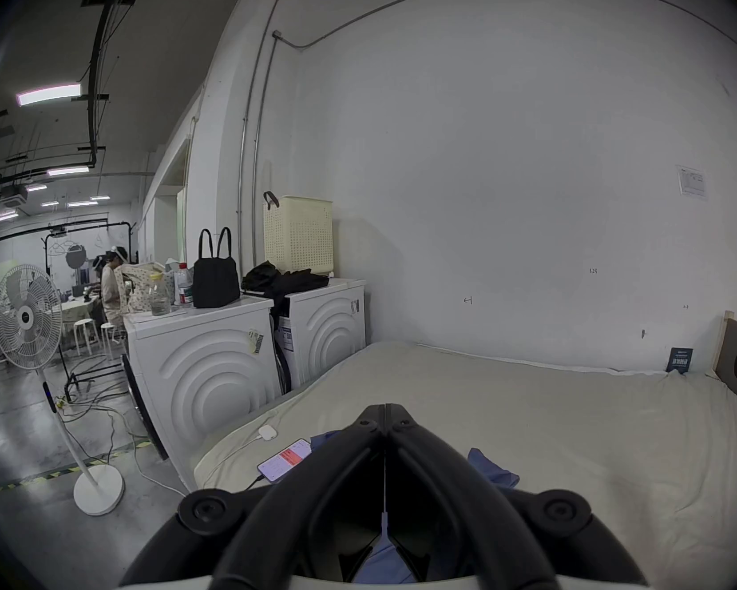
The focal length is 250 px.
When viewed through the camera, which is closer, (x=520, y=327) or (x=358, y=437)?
(x=358, y=437)

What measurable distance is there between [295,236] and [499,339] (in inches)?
48.18

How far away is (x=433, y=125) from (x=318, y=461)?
156.6cm

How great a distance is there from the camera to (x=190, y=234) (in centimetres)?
188.8

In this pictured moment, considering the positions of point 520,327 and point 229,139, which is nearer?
point 520,327

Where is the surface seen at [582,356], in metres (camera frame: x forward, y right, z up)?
(0.925, 1.053, -0.308)

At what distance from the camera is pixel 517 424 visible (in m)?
0.605

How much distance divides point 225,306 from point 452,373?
0.941 metres

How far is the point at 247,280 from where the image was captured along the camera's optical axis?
1.218 meters

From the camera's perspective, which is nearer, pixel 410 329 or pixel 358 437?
pixel 358 437

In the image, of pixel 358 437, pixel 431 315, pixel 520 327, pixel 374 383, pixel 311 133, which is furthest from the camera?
pixel 311 133

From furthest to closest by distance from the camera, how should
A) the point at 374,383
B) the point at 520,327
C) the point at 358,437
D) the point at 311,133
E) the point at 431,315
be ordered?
the point at 311,133, the point at 431,315, the point at 520,327, the point at 374,383, the point at 358,437

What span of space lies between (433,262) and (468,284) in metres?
0.222

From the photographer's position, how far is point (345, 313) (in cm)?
135.1

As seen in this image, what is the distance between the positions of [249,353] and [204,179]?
159.9 centimetres

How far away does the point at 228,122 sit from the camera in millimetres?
1417

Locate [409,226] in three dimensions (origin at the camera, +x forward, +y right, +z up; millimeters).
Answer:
(1392, 229, 390)

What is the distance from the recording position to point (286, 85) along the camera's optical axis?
168.0 cm

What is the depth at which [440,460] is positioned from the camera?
0.211 ft

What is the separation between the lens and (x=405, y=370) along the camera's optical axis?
1.023 meters

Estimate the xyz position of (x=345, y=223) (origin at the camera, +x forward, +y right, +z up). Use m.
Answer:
(1.648, -0.159, 0.481)

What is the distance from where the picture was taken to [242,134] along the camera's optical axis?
5.004 ft

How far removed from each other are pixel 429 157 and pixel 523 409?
1.295m
